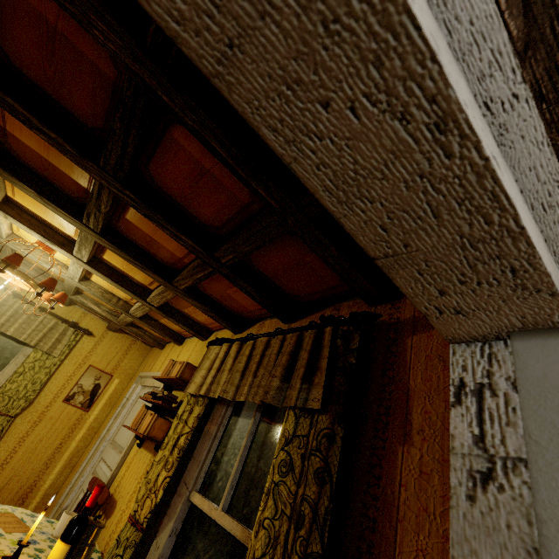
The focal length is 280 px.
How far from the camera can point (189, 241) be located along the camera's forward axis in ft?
6.40

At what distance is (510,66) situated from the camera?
1.21 ft

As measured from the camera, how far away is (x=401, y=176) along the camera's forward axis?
0.40 meters

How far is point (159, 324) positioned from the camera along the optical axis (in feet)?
13.4

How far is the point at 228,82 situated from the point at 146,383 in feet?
15.8

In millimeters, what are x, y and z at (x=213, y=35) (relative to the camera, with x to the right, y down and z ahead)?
(-81, -299, 342)

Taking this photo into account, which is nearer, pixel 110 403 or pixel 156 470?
pixel 156 470

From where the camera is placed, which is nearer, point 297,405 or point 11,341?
point 297,405

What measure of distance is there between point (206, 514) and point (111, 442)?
9.96 ft

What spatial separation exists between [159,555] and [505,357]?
2.41 meters

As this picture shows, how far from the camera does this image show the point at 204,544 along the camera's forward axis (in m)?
1.69

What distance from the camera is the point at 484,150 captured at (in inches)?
13.4

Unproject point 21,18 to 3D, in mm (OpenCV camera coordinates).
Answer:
(-1152, -1163, 1247)

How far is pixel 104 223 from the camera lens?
2.20 m

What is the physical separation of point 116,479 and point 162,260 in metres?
2.45

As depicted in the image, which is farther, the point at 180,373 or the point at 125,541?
the point at 180,373

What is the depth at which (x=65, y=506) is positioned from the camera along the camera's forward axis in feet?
12.0

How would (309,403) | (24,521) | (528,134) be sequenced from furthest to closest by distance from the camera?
(24,521) > (309,403) > (528,134)

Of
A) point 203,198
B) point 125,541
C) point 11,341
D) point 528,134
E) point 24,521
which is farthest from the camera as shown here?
point 11,341

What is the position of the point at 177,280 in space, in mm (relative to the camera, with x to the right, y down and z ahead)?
(-924, 12, 2539)

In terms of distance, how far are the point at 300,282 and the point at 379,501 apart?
133cm

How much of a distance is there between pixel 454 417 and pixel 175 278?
2416 millimetres

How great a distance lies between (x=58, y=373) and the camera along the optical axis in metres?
4.54
